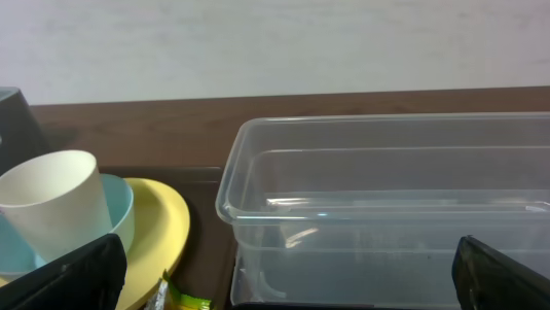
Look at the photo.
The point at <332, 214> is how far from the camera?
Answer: About 20.2cm.
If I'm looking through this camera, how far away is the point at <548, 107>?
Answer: Estimated at 50.2cm.
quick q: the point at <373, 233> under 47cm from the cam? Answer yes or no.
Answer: yes
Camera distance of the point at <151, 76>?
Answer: The depth is 60.6cm.
